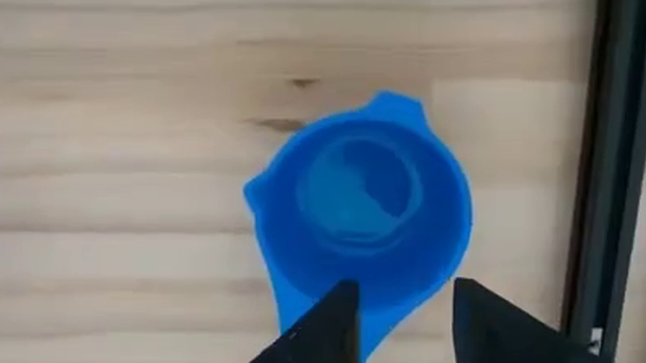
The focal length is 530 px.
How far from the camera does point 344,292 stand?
0.316 ft

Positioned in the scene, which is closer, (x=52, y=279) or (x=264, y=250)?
(x=264, y=250)

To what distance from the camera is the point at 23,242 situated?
10.11 inches

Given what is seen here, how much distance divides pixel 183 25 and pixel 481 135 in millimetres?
142

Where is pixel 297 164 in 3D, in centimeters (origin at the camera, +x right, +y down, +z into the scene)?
(-1.0, -0.7, 22.1)

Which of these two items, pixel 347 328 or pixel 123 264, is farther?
pixel 123 264

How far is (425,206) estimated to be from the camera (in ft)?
0.775

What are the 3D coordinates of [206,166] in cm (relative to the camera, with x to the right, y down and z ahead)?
(-5.3, -0.7, 24.7)

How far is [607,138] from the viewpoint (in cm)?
22.0

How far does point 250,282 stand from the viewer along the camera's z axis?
258 mm

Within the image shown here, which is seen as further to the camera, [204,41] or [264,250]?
[204,41]

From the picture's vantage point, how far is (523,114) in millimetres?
238

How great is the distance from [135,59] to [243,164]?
0.214 feet

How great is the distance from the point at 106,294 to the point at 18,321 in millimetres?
47

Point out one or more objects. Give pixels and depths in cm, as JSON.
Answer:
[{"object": "pale wooden table", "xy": [44, 125], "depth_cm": 24.5}]

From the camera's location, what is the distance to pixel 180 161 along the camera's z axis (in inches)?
9.72

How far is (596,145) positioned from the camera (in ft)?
0.741

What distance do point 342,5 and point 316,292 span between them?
0.124 meters
